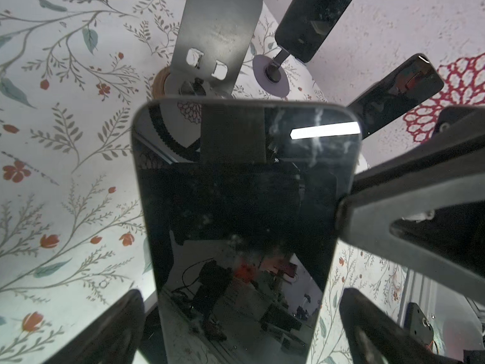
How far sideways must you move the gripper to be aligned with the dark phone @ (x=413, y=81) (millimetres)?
From here, 256 millimetres right.

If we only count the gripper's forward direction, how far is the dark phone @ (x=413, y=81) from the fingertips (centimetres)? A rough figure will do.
28 centimetres more.

